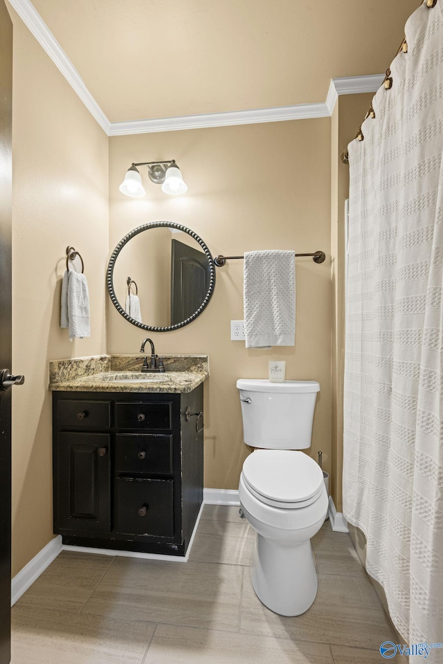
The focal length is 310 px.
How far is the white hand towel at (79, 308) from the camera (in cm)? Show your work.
Edges: (77, 272), (79, 338)
Real size ≈ 34.1 cm
Apparent size = √((79 − 77)² + (338 − 272)²) = 66 px
Depth = focal length × real size ÷ apparent size = 310 × 34.1 ÷ 66 = 160.2 cm
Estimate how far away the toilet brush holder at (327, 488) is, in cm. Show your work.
Edges: (320, 451), (328, 519)
Real size ≈ 39.1 cm
Apparent size = √((328 − 320)² + (519 − 451)²) = 68 px
Depth = focal length × real size ÷ apparent size = 310 × 39.1 ÷ 68 = 178.2 cm
